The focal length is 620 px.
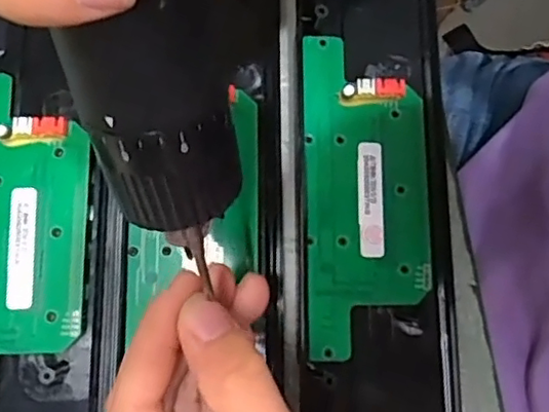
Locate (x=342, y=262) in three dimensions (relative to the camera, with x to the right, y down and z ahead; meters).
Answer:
(0.029, 0.023, 0.263)

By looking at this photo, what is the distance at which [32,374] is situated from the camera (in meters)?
0.27

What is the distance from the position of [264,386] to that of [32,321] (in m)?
0.12

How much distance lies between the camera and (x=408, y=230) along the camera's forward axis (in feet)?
0.87

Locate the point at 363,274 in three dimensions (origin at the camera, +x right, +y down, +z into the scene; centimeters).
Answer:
(3.8, 2.8, 26.3)

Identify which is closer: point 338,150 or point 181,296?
point 181,296

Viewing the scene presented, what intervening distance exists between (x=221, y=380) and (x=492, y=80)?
0.38m

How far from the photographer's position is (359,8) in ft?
0.93

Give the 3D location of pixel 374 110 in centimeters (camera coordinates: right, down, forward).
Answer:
(4.5, -4.3, 27.1)

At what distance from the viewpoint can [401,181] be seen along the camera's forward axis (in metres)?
0.27

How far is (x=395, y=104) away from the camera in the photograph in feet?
0.89

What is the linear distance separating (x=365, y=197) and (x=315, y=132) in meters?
0.04

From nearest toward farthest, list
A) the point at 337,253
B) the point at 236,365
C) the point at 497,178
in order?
the point at 236,365, the point at 337,253, the point at 497,178

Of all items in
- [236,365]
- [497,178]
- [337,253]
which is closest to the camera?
[236,365]

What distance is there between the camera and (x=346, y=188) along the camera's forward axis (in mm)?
267

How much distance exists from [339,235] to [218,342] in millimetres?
93

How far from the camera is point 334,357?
259mm

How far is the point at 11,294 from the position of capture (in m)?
0.26

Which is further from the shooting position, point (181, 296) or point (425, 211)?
point (425, 211)

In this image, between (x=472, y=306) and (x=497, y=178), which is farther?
(x=497, y=178)

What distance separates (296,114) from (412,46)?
6.5cm

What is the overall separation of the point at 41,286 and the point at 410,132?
17.0cm

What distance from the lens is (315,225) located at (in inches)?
10.42
